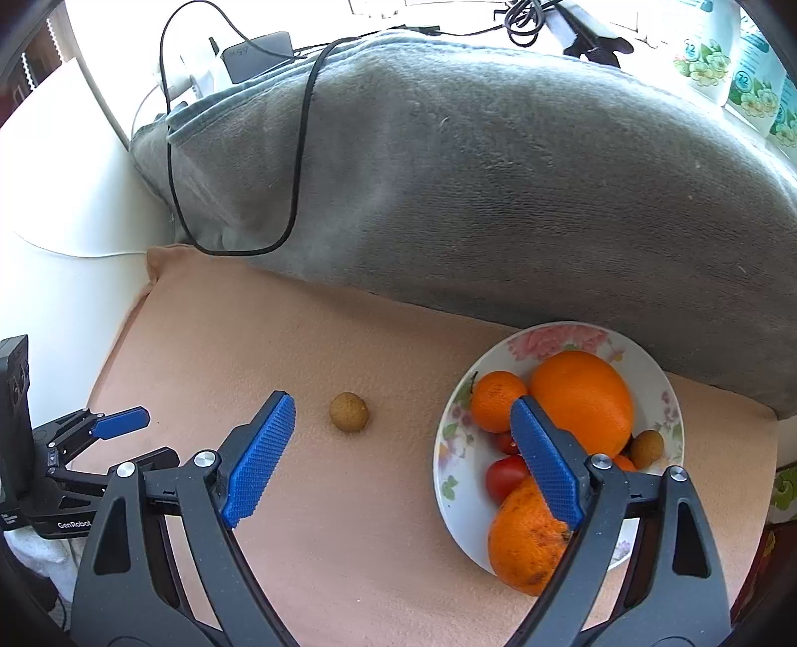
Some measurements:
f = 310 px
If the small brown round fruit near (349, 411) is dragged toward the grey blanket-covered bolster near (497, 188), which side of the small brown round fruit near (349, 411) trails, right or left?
left
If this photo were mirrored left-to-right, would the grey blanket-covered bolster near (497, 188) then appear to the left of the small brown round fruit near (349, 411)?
yes
